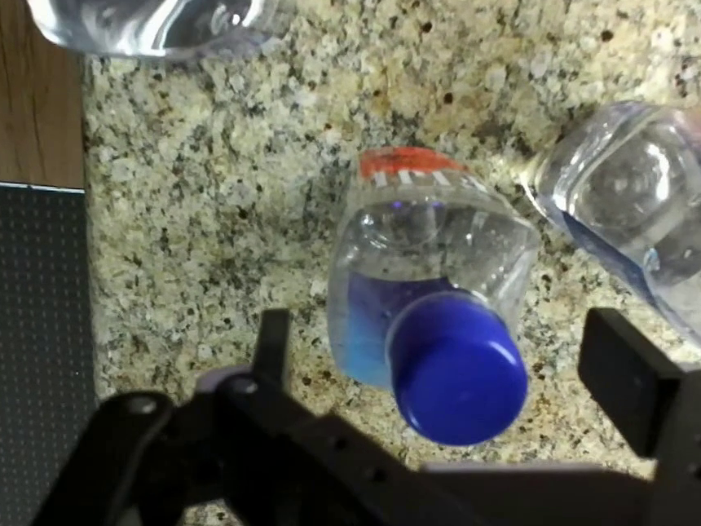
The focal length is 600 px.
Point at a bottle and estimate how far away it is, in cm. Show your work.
Pixel: (438, 243)
Endpoints: (329, 287), (520, 303)
Apparent size = √((520 − 329)² + (303 − 287)²) = 192 px
Real size ≈ 5.7 cm
Depth = focal length × real size ÷ apparent size = 600 × 5.7 ÷ 192 = 17.8 cm
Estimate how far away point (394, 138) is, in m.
0.290
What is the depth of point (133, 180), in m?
0.302
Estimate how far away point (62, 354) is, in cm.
132.2
